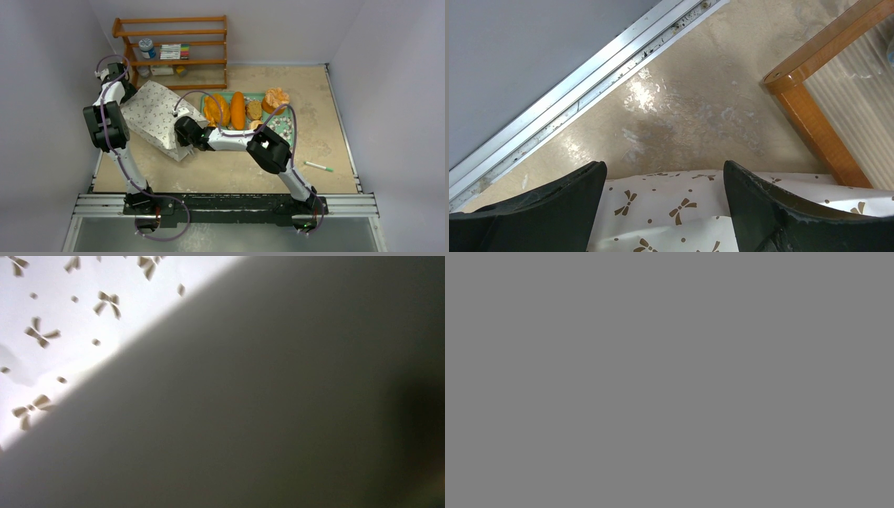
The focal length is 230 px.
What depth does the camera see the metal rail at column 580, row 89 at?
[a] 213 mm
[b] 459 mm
[a] 213 mm
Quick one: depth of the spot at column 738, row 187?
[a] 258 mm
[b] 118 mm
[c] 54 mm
[b] 118 mm
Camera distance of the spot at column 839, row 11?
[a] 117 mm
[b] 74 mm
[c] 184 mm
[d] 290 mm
[c] 184 mm
